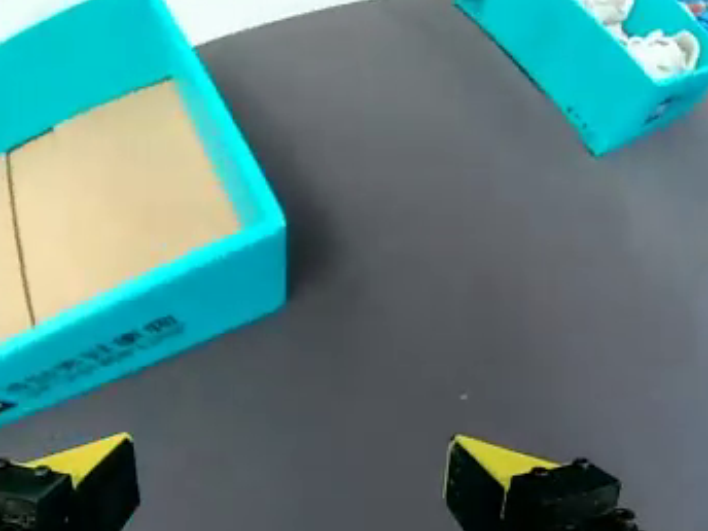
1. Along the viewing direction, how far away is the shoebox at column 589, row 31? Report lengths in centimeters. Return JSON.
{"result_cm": 38.0}
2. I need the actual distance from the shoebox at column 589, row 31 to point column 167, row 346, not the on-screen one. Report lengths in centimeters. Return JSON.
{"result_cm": 51.9}
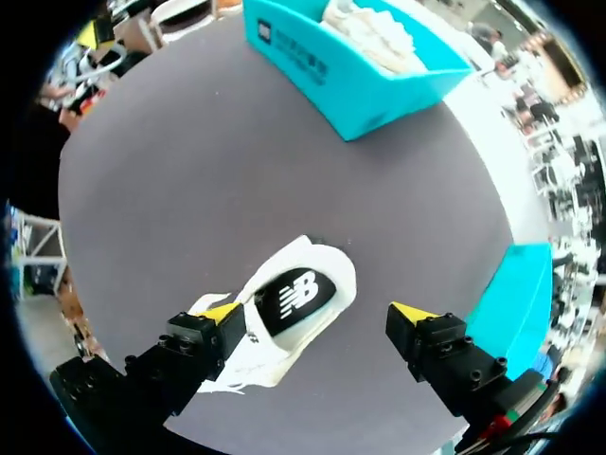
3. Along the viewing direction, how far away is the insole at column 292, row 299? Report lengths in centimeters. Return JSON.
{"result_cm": 20.9}
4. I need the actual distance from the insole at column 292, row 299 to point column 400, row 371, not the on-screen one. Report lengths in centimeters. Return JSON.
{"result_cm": 25.3}
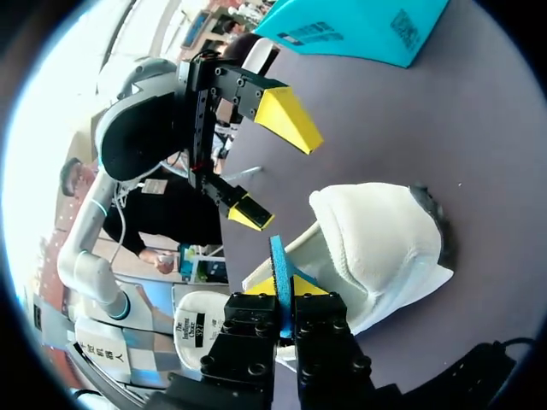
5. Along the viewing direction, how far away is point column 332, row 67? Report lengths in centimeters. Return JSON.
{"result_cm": 23.9}
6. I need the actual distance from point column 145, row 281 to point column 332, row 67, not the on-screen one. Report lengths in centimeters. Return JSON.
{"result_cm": 284.1}
